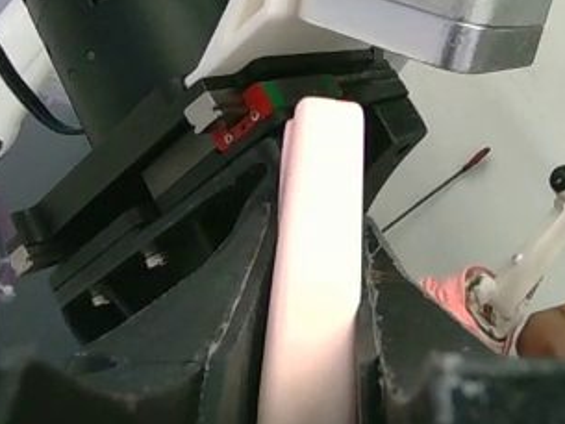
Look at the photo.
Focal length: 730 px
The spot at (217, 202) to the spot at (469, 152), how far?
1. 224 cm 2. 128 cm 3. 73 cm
1
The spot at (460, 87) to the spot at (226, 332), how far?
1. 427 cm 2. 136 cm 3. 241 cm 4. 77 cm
3
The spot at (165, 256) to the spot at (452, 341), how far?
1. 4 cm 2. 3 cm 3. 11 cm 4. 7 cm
3
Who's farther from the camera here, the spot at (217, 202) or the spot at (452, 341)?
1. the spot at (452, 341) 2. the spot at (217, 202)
2
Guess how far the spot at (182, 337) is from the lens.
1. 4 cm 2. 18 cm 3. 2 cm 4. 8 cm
4
